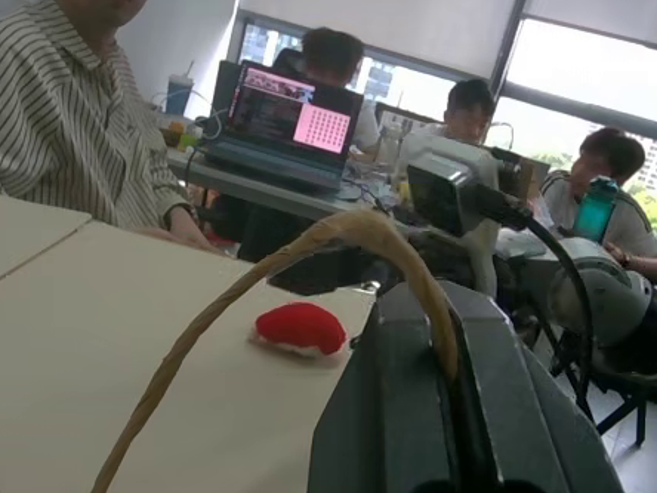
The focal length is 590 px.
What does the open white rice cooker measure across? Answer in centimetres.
This photo doesn't show any open white rice cooker.
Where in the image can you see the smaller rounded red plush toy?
(299,326)
